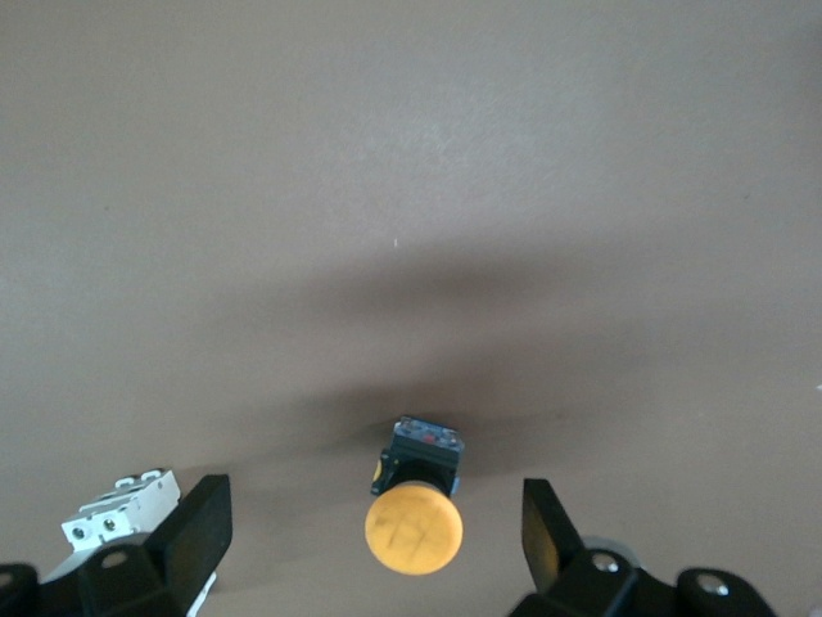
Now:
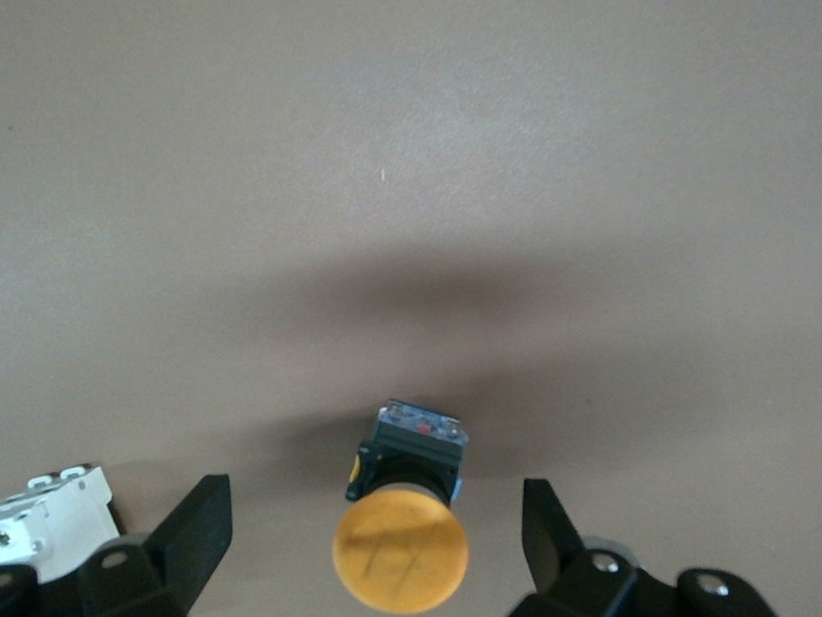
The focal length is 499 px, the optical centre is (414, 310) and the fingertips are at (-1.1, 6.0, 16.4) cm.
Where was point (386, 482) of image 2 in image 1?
[402, 480]
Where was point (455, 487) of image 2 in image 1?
[453, 484]
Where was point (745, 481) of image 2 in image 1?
[684, 472]
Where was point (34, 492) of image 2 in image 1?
[124, 491]
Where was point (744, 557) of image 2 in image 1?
[685, 536]
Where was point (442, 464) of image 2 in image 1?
[444, 467]
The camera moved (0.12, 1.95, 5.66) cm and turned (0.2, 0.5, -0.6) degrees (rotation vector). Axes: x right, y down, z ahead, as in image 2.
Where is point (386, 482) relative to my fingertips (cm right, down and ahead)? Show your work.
Same point in image 1: (402, 480)
Lens distortion: small
Corrected for the turn = (402, 480) rotated by (-0.2, -0.5, 0.6) degrees = (396, 482)
Parallax in x = 396 − 386 = 10 px
Pixels from centre = 396 − 414 = -18 px
Depth = (focal length × move right − pixels from centre × move ahead) ÷ parallax = (499 × 0.12 − (-18) × 5.66) ÷ 10 = (59.88 − (-101.88)) ÷ 10 = 161.76 ÷ 10 = 16.2 cm
Right of the camera = (x − centre x) × depth ÷ focal length = (386 − 414) × 16.2 ÷ 499 = -0.9 cm
Down from the camera = (y − centre y) × depth ÷ focal length = (482 − 310) × 16.2 ÷ 499 = 5.6 cm
Offset = (right, down, depth) − fingertips = (-0.9, 5.6, 16.2) − (-1.1, 6.0, 16.4) = (0.2, -0.4, -0.2) cm
Would closing now pinch that exact spot? yes
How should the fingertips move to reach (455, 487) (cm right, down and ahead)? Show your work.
Same point in image 1: (453, 484)
Lens distortion: small
Corrected for the turn = (453, 484) rotated by (-0.2, -0.5, 0.6) degrees = (447, 486)
Parallax in x = 447 − 455 = -8 px, too small to triangulate
Estimated depth ≈ 18.6 cm
Right of the camera = (x − centre x) × depth ÷ focal length = (455 − 414) × 18.6 ÷ 499 = 1.5 cm
Down from the camera = (y − centre y) × depth ÷ focal length = (487 − 310) × 18.6 ÷ 499 = 6.6 cm
Offset = (right, down, depth) − fingertips = (1.5, 6.6, 18.6) − (-1.1, 6.0, 16.4) = (2.6, 0.6, 2.2) cm
Would closing now pinch that exact spot? no
